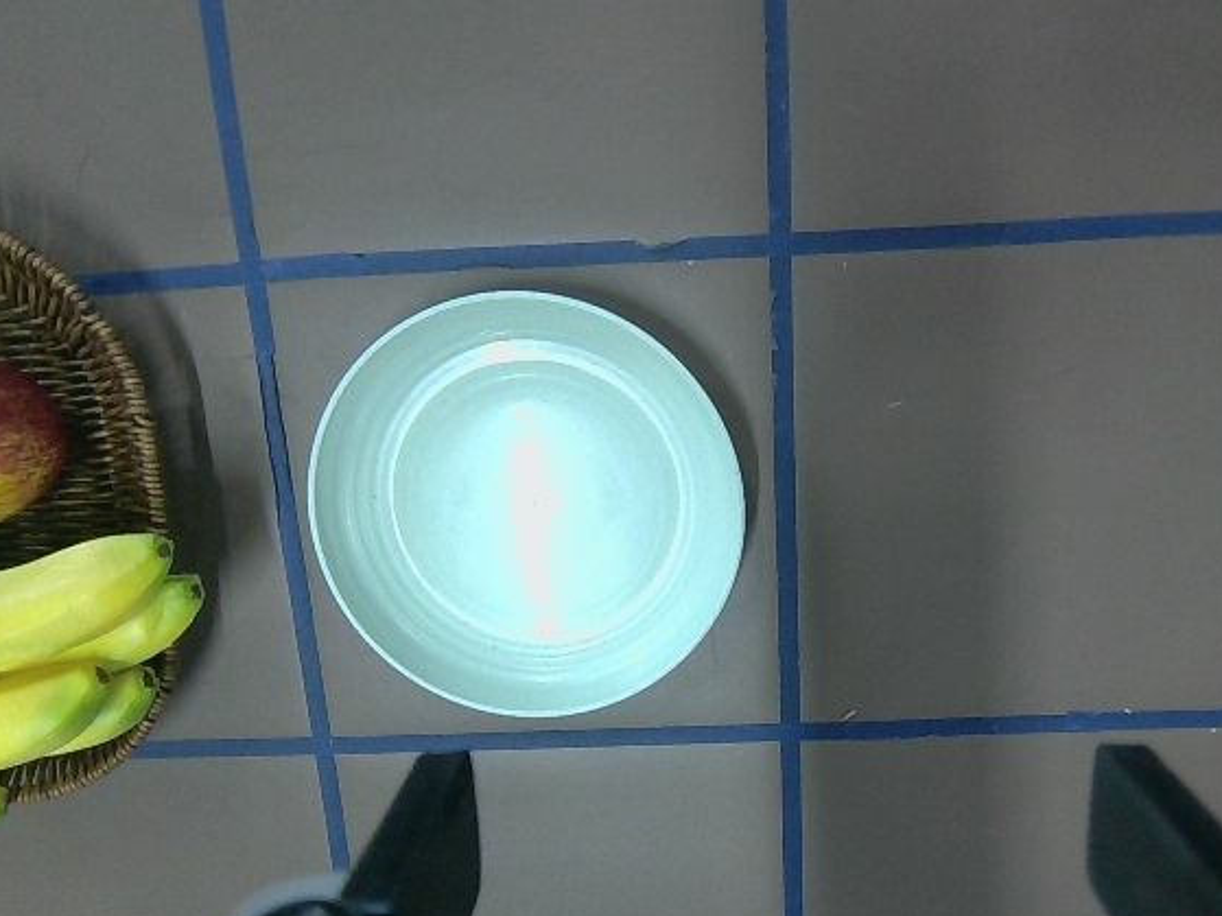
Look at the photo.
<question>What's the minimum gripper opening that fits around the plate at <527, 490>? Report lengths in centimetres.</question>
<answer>19.7</answer>
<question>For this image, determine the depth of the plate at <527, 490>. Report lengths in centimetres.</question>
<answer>47.7</answer>
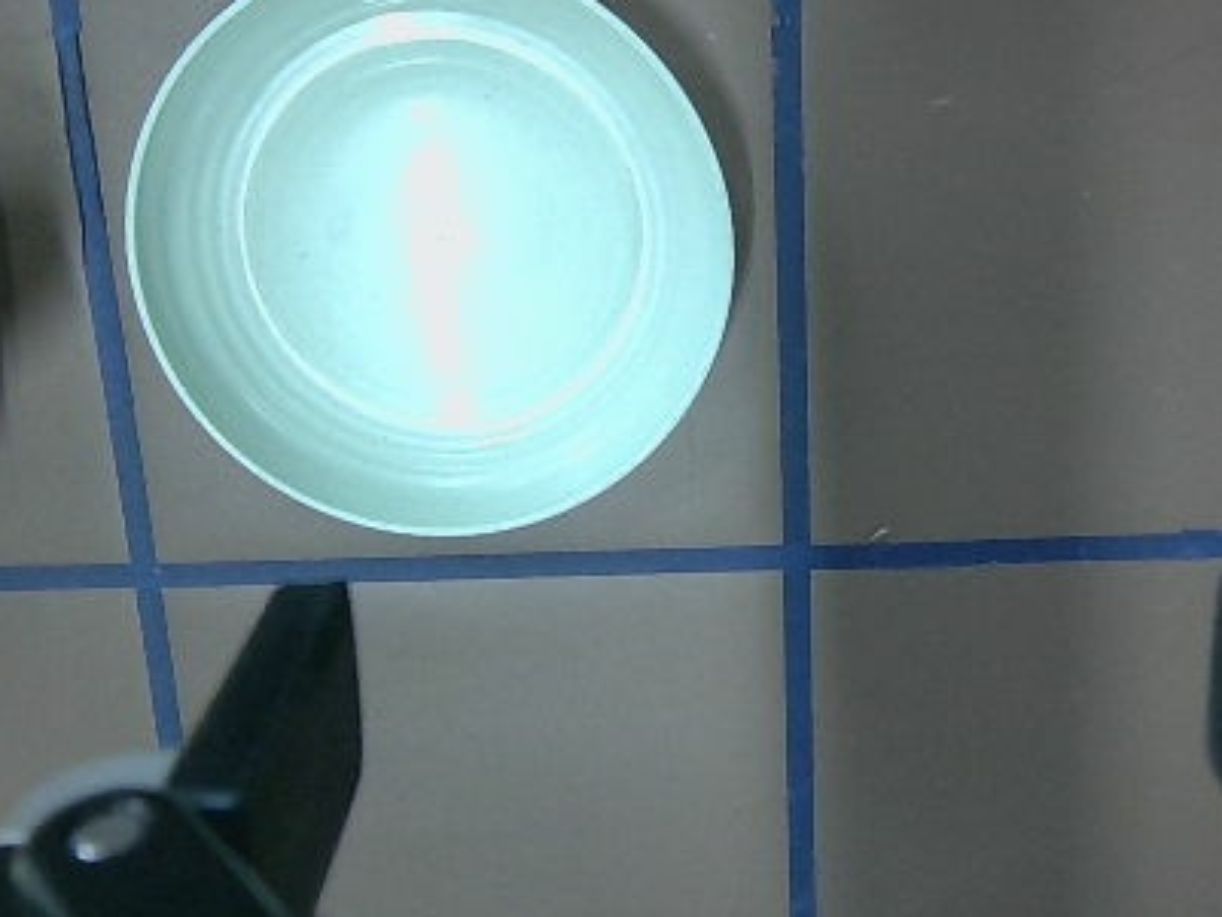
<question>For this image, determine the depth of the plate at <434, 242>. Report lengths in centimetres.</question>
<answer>47.9</answer>
